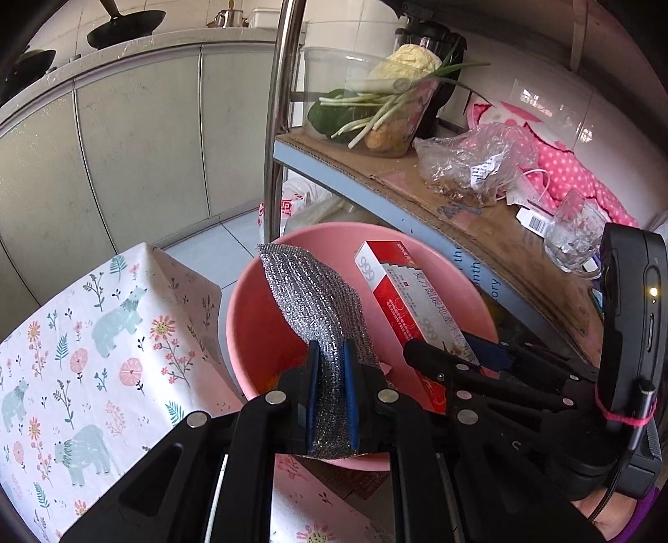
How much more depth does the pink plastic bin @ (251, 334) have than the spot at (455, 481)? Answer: 0.132 m
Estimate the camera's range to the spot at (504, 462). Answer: 0.046 m
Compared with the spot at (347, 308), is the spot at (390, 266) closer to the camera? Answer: no
